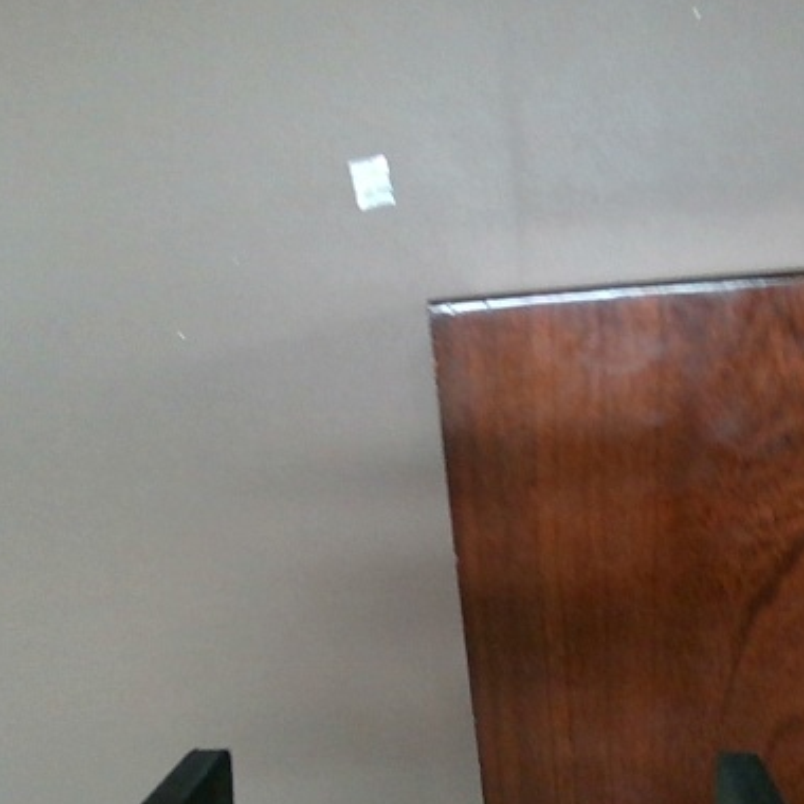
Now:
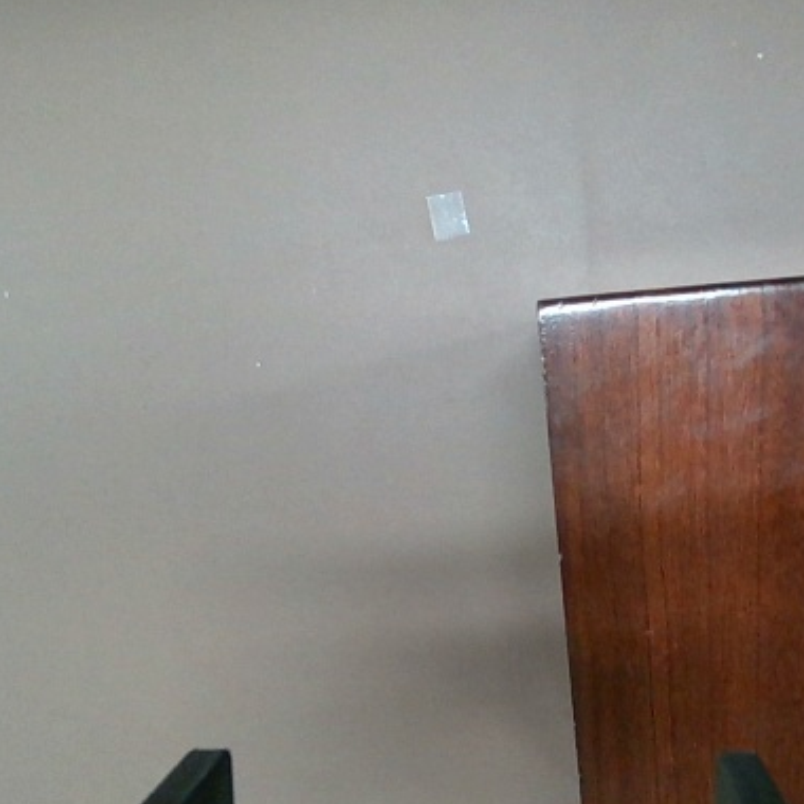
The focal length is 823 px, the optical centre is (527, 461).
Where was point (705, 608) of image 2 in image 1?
[601, 609]
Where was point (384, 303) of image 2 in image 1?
[308, 274]
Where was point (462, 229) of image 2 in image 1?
[387, 197]
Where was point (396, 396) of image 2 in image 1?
[324, 369]
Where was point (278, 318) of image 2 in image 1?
[200, 289]
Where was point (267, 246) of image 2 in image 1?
[186, 213]
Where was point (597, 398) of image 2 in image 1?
[491, 402]
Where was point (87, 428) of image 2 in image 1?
[11, 400]
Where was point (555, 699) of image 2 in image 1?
hidden
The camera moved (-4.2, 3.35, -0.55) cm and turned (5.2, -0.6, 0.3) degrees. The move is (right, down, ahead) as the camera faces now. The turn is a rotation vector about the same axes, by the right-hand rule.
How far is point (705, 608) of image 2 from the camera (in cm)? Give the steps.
Match in image 1: (601, 609)
Lens distortion: small
Corrected for the turn = (601, 609) rotated by (-5.2, 0.6, -0.3) degrees = (612, 687)
Shift in x = 612 - 705 = -93 px
Pixels from centre = 612 - 527 = 85 px
Depth = (focal length * move right - pixels from centre * move ahead) / shift = (823 * (-4.2) - 85 * (-0.55)) / (-93) = (-3456.6 - (-46.75)) / (-93) = -3409.85 / (-93) = 36.7 cm
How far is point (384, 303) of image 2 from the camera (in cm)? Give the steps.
Match in image 1: (308, 274)
Lens distortion: small
Corrected for the turn = (308, 274) rotated by (-5.2, 0.6, -0.3) degrees = (320, 353)
Shift in x = 320 - 384 = -64 px
Pixels from centre = 320 - 527 = -207 px
Depth = (focal length * move right - pixels from centre * move ahead) / shift = (823 * (-4.2) - (-207) * (-0.55)) / (-64) = (-3456.6 - 113.85) / (-64) = -3570.45 / (-64) = 55.8 cm
